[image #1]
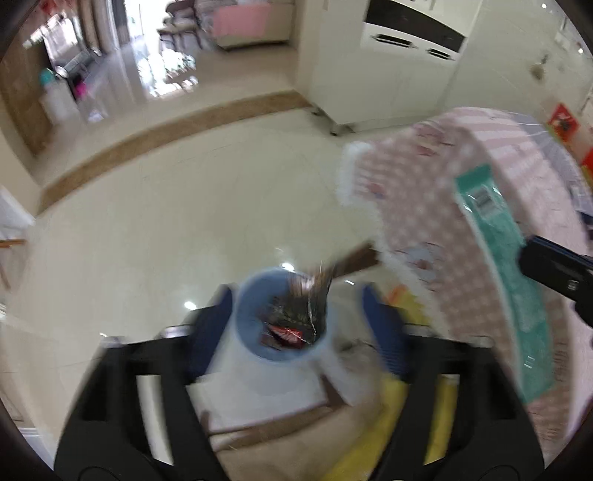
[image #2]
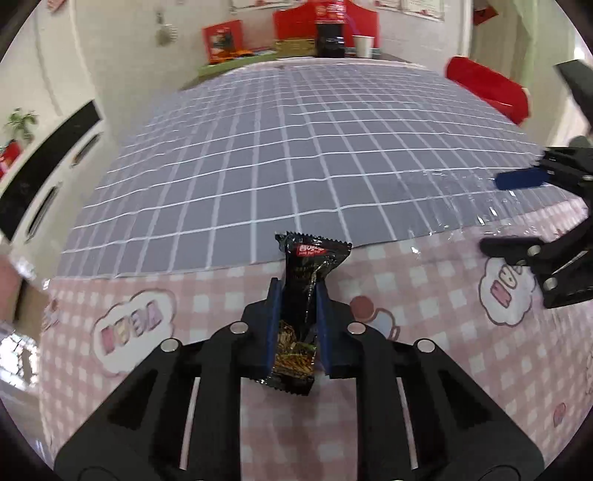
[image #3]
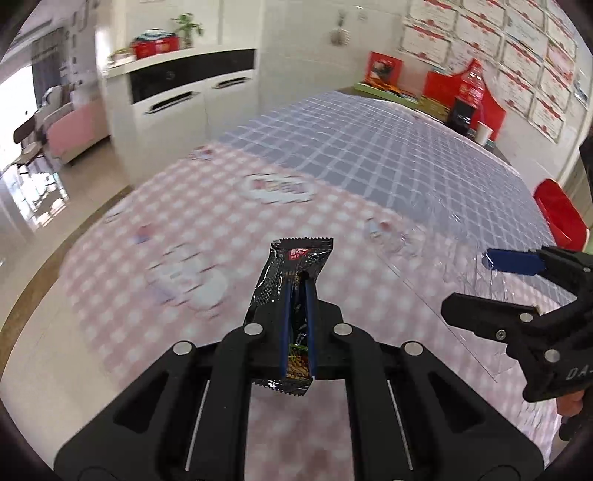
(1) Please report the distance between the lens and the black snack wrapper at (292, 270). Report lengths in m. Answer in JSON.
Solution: {"answer_m": 0.121}
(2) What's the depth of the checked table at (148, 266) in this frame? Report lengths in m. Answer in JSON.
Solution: {"answer_m": 0.180}
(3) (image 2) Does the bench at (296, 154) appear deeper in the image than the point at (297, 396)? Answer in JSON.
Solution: {"answer": true}
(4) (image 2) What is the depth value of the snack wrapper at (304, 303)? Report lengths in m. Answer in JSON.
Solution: {"answer_m": 0.111}
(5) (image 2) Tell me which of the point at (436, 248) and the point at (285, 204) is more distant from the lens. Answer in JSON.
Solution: {"answer": "point at (285, 204)"}
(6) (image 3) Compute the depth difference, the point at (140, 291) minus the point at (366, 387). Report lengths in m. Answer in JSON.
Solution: {"answer_m": 0.113}
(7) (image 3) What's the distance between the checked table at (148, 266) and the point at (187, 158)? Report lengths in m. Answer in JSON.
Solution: {"answer_m": 0.194}
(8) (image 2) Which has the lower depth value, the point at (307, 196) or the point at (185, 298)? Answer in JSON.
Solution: {"answer": "point at (185, 298)"}
